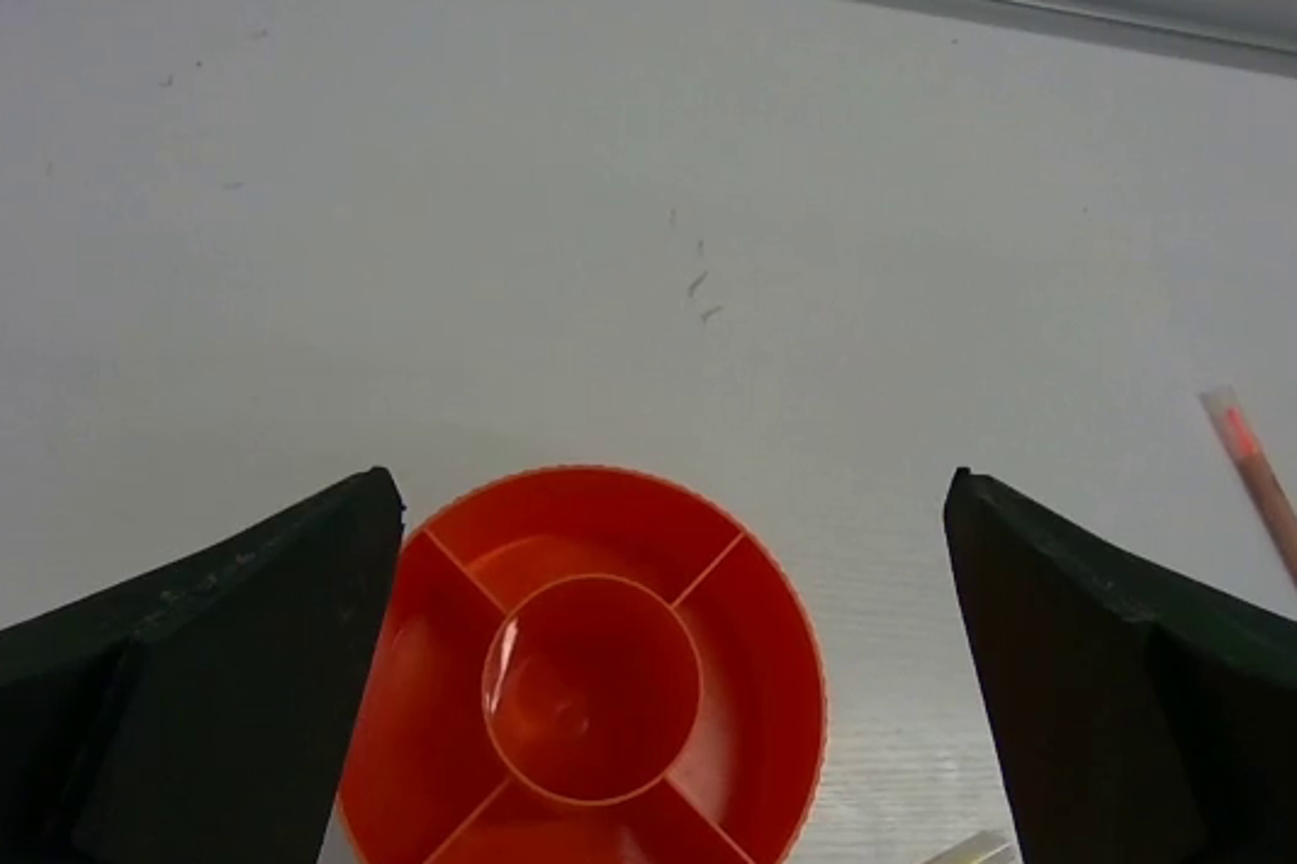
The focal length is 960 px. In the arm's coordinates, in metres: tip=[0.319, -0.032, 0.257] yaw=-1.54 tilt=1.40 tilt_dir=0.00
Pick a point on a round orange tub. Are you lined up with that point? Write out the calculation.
Round orange tub: at (587, 755)
Where the gripper would land if lowered vertically: (568, 741)
Offset right in the image ≈ 0.008 m
Offset up in the image ≈ -0.004 m
Image right, in the arm's axes = (cos(yaw), sin(yaw)) = (cos(-1.54), sin(-1.54)) = (0.031, -1.000)
Image up, in the arm's axes = (-sin(yaw), cos(yaw)) = (1.000, 0.031)
Move = offset right × image right + offset up × image up = 0.008 × (0.031, -1.000) + (-0.004) × (1.000, 0.031) = (-0.004, -0.008) m
Goal = tip + move = (0.319, -0.032) + (-0.004, -0.008) = (0.315, -0.040) m
Distance to move = √((-0.004)² + (-0.008)²) = 0.009 m
Lined up (within 0.02 m)? 0.009 < 0.02, so yes
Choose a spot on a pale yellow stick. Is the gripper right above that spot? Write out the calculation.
Pale yellow stick: at (981, 853)
Where the gripper would land if lowered vertically: (568, 741)
Offset right in the image ≈ 0.166 m
Offset up in the image ≈ -0.032 m
Image right, in the arm's axes = (cos(yaw), sin(yaw)) = (cos(-1.54), sin(-1.54)) = (0.031, -1.000)
Image up, in the arm's axes = (-sin(yaw), cos(yaw)) = (1.000, 0.031)
Move = offset right × image right + offset up × image up = 0.166 × (0.031, -1.000) + (-0.032) × (1.000, 0.031) = (-0.027, -0.167) m
Goal = tip + move = (0.319, -0.032) + (-0.027, -0.167) = (0.292, -0.199) m
Distance to move = √((-0.027)² + (-0.167)²) = 0.169 m
Lined up (within 0.02 m)? 0.169 ≥ 0.02, so no
